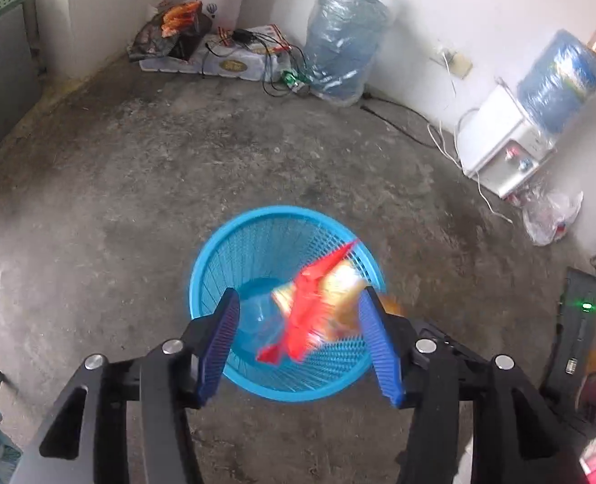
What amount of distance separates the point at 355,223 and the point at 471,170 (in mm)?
641

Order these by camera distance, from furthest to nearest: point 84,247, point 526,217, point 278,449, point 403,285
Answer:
point 526,217
point 403,285
point 84,247
point 278,449

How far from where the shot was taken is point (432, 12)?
66.4 centimetres

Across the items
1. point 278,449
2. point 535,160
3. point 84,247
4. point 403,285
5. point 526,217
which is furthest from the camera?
point 526,217

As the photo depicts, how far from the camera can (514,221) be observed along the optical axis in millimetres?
938

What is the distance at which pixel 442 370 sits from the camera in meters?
0.070

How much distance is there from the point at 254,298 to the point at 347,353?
0.211 metres

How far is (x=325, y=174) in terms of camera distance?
2.383ft

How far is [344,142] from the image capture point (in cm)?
81.1

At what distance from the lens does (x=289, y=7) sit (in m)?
0.803

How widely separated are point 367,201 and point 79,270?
0.725 m

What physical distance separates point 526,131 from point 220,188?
1023mm

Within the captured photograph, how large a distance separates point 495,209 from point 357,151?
649mm

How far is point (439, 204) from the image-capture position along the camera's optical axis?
812mm

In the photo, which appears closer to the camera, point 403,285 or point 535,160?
point 403,285

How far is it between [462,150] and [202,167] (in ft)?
3.309

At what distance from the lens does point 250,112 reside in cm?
76.5

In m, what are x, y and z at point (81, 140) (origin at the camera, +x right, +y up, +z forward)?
(-0.617, 0.277, 0.570)

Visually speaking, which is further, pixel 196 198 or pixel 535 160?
pixel 535 160

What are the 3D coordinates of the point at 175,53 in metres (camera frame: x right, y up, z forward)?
(-0.376, 0.565, 0.639)

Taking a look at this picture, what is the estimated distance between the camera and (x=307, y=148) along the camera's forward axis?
75.4 centimetres

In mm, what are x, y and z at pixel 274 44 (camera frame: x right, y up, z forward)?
(-87, 692, 798)

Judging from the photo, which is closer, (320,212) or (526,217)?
(320,212)
